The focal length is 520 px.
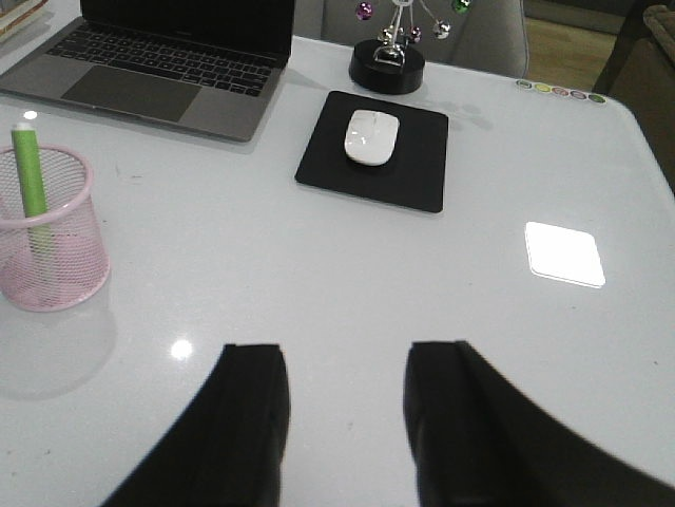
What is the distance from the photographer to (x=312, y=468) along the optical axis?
35.3cm

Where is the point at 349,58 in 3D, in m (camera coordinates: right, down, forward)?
(0.023, -0.273, 0.780)

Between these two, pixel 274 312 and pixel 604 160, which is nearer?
pixel 274 312

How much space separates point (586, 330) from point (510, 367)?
92 millimetres

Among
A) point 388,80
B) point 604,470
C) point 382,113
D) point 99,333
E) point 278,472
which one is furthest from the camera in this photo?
point 388,80

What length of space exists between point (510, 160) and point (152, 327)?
464 mm

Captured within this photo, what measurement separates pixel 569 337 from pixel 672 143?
101.0cm

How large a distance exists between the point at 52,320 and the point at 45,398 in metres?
0.066

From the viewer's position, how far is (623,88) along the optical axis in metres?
1.488

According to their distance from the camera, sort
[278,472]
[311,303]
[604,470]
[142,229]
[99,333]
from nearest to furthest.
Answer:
1. [604,470]
2. [278,472]
3. [99,333]
4. [311,303]
5. [142,229]

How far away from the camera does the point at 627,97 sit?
4.805ft

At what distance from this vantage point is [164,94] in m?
0.627

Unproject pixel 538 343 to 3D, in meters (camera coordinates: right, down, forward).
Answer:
(0.177, 0.089, 0.452)

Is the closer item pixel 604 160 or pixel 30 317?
pixel 30 317

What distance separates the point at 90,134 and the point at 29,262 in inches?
9.67

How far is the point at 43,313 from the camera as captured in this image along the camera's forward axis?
0.409 metres

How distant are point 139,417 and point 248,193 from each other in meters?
0.250

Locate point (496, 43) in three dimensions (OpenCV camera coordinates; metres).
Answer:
(0.261, -0.318, 0.844)

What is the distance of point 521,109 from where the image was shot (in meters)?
0.738

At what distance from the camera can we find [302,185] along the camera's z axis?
0.559 m

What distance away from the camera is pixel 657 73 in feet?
4.401

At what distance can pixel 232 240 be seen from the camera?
1.604 feet

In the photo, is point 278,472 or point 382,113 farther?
point 382,113
